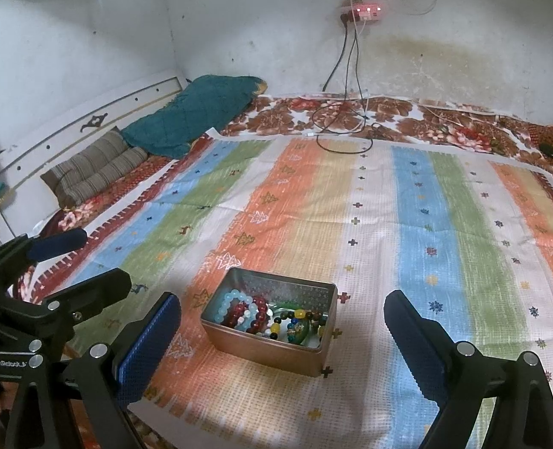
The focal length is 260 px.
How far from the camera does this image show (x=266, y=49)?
1.01 m

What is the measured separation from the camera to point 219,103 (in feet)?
3.25

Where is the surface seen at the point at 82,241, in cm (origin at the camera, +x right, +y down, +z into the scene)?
(-16.8, 1.5, 18.2)

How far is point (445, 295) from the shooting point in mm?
314

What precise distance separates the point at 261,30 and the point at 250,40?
0.07 metres

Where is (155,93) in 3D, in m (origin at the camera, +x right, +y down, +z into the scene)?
(-0.601, -0.645, 1.083)

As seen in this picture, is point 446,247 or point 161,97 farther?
point 161,97

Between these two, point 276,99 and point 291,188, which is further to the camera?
point 276,99

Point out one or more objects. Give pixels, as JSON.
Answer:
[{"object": "bracelets", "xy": [270, 317]}]

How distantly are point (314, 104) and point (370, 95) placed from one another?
247 millimetres

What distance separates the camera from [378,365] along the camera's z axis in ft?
0.84

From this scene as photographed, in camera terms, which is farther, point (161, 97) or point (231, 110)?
point (161, 97)

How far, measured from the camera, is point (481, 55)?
2.093ft

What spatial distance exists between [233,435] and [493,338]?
34.2cm

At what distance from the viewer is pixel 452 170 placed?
0.59m

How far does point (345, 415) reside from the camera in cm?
21.4

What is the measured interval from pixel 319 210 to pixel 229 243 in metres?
0.19

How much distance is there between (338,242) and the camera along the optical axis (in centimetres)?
43.8
